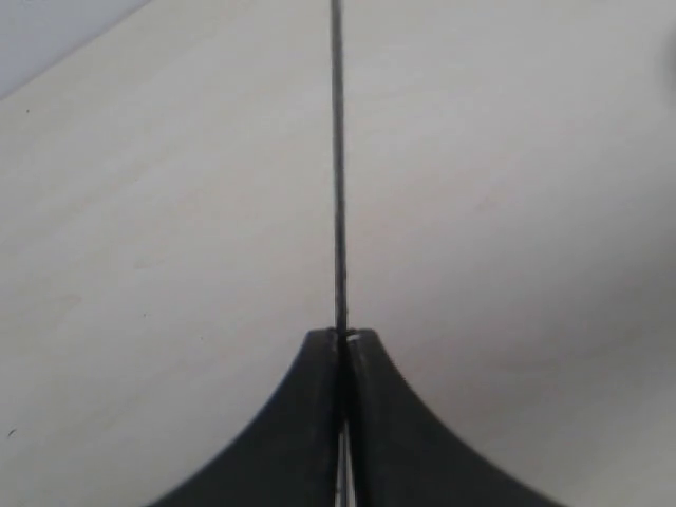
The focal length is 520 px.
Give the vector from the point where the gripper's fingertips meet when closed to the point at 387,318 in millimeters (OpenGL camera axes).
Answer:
(21, -7, -109)

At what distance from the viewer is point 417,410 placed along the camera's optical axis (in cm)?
8.2

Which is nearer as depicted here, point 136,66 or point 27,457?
point 27,457

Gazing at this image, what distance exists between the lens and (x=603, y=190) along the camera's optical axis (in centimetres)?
22.0

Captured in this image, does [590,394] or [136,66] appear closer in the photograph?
[590,394]

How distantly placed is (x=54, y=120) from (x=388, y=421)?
0.308 m

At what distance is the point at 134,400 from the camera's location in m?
0.248

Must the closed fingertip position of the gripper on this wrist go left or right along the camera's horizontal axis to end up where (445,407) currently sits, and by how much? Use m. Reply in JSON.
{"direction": "right", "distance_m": 0.043}

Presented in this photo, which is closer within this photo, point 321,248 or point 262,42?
point 321,248

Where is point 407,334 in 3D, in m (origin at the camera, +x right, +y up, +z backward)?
(0.031, -0.045, -0.224)

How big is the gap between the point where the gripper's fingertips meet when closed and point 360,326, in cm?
11.2

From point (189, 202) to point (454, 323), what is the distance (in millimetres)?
147

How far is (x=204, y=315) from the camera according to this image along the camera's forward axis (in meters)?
0.252

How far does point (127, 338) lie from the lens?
259 millimetres

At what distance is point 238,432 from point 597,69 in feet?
0.747

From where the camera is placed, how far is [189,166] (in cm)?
27.8

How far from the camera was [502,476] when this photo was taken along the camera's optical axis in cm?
6.4

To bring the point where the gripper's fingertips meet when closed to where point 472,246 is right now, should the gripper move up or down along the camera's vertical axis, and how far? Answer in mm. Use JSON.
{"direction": "up", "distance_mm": 25}

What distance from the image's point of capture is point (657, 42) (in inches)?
9.12

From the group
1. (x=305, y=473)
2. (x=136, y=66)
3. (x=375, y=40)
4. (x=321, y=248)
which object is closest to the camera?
(x=305, y=473)

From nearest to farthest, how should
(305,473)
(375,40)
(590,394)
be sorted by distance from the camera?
(305,473) → (590,394) → (375,40)

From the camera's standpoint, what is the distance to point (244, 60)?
0.947 feet

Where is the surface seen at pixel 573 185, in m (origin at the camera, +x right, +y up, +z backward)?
(0.101, 0.019, -0.224)

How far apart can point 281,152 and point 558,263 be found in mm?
140

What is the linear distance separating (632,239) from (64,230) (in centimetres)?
27.9

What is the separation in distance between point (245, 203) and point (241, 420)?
103 millimetres

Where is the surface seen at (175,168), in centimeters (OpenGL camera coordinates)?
(-8.6, 3.3, -28.1)
